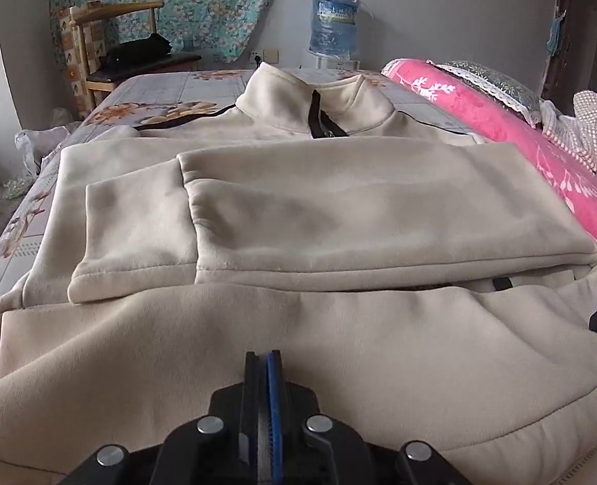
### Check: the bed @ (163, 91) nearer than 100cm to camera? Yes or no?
yes

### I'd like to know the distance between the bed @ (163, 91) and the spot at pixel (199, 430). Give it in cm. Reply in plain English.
Roughly 52cm in a straight line.

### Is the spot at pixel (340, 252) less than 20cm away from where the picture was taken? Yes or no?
yes

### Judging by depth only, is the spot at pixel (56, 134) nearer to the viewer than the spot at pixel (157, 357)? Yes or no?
no

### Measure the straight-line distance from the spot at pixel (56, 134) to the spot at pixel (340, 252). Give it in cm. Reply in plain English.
approx 150cm

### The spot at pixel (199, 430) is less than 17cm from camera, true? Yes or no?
yes

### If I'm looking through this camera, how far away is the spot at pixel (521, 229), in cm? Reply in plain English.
19cm or so.

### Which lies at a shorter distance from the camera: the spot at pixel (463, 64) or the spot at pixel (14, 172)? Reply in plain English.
Should be the spot at pixel (463, 64).

